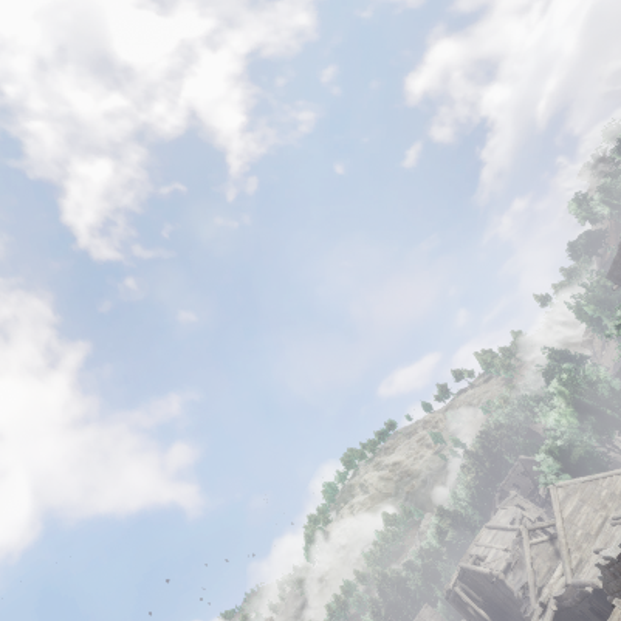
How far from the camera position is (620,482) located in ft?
109

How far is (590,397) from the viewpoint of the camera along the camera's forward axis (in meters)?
44.8

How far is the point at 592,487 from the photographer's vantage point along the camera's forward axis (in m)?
33.0

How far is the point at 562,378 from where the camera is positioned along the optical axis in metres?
45.3

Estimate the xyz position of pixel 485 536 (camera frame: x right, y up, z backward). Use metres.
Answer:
(16.07, -21.55, -51.93)

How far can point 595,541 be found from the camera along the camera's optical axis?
103 feet

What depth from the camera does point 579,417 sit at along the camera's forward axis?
44.4m

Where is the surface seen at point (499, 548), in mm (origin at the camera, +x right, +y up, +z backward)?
(16160, -21125, -48471)

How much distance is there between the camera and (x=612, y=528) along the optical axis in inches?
1225

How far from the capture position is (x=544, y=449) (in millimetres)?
45936

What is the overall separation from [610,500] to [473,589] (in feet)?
87.5

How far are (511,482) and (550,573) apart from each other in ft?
103

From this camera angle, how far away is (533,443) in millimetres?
78664

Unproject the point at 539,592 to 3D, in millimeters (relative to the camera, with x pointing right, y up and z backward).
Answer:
(15362, -19476, -38334)
